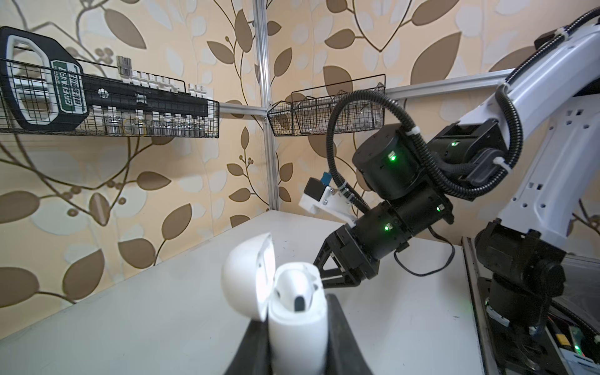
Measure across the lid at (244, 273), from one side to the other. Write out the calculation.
Physical size ≈ 2.0 cm
Edge pixels: (221, 270), (273, 278)
Size in the image = √((273 − 221)² + (278 − 270)²) = 53 px
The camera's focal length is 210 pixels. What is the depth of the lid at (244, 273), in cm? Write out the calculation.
Distance from the camera = focal length × physical size / size in the image = 210 × 2.0 / 53 = 7.9 cm
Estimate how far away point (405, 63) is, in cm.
61.5
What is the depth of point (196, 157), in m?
0.677
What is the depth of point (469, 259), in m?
0.505
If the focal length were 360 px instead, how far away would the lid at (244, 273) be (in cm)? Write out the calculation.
Distance from the camera = focal length × physical size / size in the image = 360 × 2.0 / 53 = 13.6 cm
